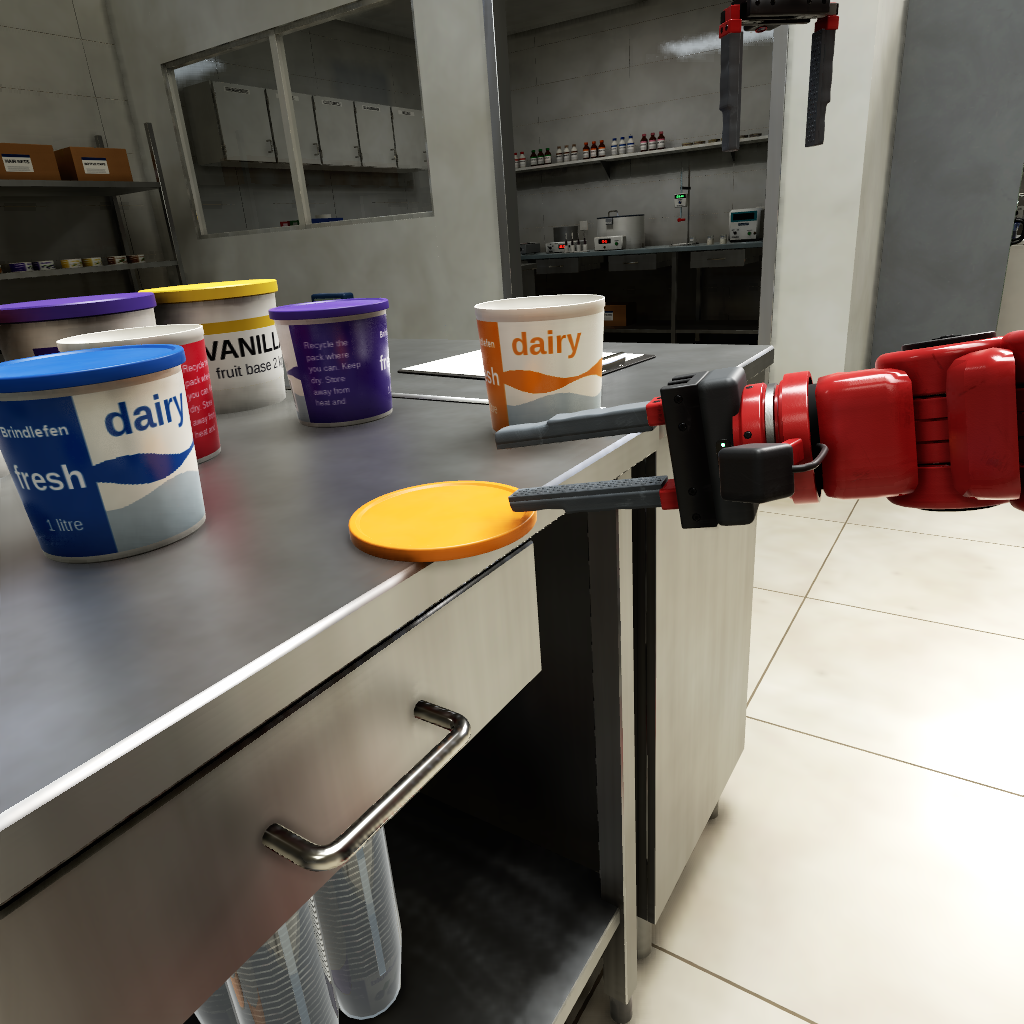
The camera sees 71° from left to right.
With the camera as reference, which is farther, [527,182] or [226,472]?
[527,182]

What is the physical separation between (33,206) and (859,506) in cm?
457.5

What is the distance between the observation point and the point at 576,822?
1028mm

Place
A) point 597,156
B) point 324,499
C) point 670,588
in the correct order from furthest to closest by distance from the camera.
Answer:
1. point 597,156
2. point 670,588
3. point 324,499

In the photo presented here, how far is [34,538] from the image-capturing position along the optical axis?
52.7 cm

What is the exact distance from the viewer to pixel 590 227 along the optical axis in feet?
21.763

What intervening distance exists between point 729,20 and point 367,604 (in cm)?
63.7

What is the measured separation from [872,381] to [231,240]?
4.689 m

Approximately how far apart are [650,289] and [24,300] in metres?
4.761

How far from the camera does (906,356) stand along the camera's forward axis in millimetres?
335

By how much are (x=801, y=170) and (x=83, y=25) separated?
4161 mm

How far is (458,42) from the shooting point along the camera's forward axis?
123.62 inches

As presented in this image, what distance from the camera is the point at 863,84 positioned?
2413mm

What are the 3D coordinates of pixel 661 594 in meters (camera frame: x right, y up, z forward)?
(0.174, -0.096, 0.840)

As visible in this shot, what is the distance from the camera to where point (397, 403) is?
34.70 inches

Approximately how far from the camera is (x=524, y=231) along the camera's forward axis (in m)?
7.010

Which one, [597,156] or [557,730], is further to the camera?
[597,156]

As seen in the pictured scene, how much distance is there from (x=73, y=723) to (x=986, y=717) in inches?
69.85

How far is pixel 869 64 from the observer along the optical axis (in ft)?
7.830

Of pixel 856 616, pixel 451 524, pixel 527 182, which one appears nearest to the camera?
pixel 451 524

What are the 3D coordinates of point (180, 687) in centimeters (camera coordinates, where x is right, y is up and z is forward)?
(-15.2, -8.0, 33.0)

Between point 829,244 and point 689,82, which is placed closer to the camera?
point 829,244

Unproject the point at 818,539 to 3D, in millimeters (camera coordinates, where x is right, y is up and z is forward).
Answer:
(1045, -94, 2463)
